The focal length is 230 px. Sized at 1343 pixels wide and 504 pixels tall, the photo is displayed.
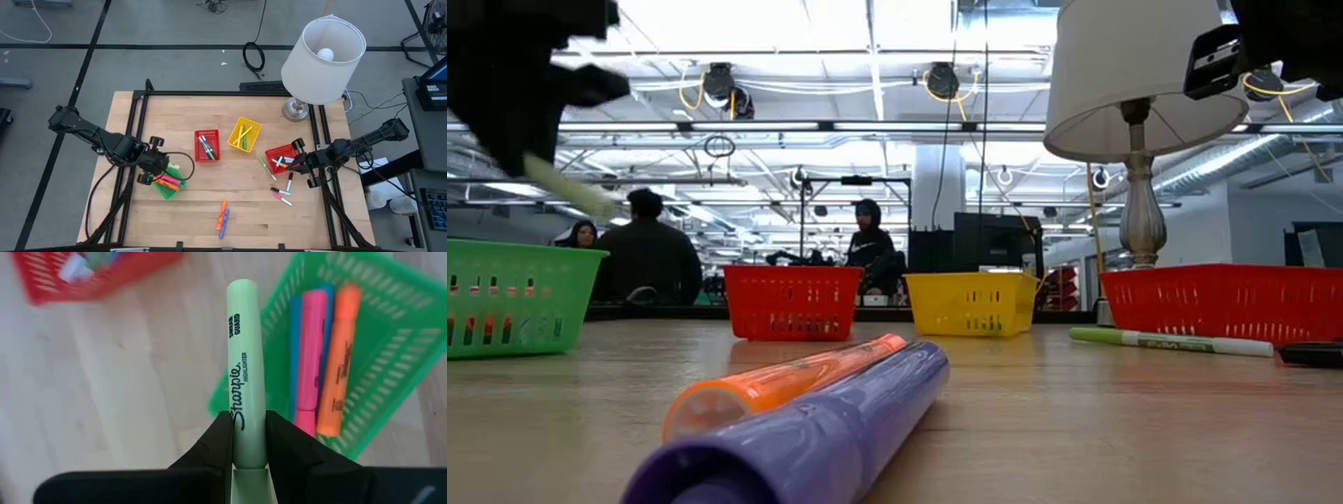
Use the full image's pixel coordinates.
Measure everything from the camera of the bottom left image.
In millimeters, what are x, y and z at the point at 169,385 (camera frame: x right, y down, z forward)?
(-60, 6, 243)

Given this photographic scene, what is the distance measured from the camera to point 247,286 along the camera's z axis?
0.11 m

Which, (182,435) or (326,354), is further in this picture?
(182,435)

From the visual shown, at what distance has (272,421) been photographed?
92 mm

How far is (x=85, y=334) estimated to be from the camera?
10.12 inches

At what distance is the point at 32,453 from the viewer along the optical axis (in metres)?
0.30

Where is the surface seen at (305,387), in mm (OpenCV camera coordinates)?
(65, 6, 183)

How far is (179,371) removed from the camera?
0.24 m

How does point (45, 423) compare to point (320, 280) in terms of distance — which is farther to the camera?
point (45, 423)

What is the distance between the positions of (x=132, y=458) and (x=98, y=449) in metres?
0.05

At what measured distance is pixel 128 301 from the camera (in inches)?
9.44

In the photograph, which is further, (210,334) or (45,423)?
(45,423)

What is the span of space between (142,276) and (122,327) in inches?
2.27

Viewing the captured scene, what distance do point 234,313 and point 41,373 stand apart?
0.950ft

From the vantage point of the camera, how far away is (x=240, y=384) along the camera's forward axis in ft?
0.32

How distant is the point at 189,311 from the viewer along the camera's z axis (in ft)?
0.74

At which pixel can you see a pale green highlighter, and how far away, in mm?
[243,371], 99 mm

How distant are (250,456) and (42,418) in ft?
1.04
